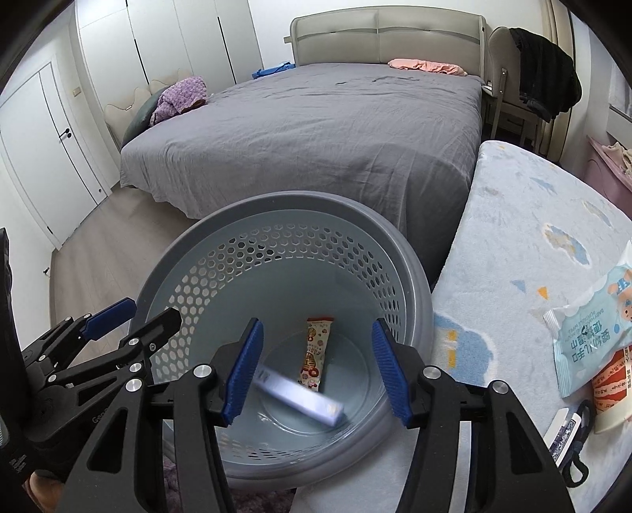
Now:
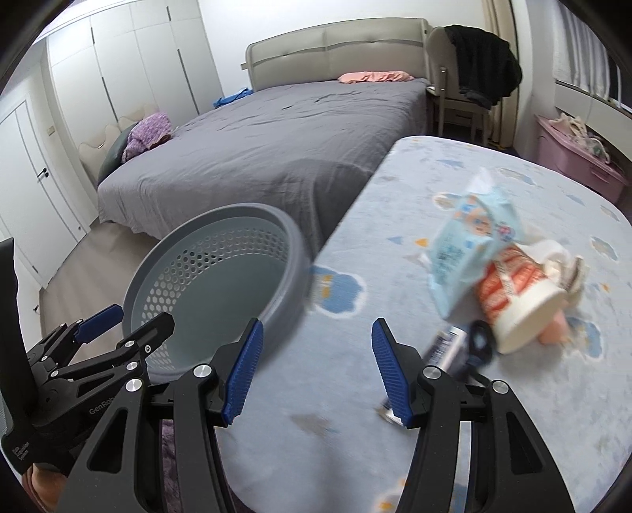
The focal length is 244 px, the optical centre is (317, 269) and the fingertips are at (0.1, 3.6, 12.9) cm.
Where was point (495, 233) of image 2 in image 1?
out of view
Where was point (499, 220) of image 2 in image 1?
out of view
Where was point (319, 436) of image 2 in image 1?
out of view
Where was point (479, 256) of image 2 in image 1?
[619, 342]
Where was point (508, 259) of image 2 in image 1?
out of view
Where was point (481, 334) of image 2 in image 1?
[585, 415]
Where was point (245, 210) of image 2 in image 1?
[323, 204]
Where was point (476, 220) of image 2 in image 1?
[627, 301]
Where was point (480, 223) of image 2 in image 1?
[629, 305]
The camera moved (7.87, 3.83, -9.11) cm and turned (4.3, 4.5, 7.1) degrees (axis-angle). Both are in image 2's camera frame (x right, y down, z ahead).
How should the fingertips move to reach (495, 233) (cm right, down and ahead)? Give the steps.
In image 1: out of view, so can't triangulate
Depth: about 14.0 cm
Right of the camera: about 13.0 cm
Down from the camera: about -2.6 cm
Offset = (right, down, depth) - fingertips = (13.0, -2.6, 14.0) - (0.1, 3.6, 12.9) = (12.9, -6.2, 1.1) cm
Between the fingers? no
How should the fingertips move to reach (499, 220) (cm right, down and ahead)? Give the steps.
In image 1: out of view, so can't triangulate
Depth: about 13.6 cm
Right of the camera: about 13.1 cm
Down from the camera: about -3.5 cm
Offset = (right, down, depth) - fingertips = (13.1, -3.5, 13.6) - (0.1, 3.6, 12.9) = (13.0, -7.1, 0.7) cm
Between the fingers? no
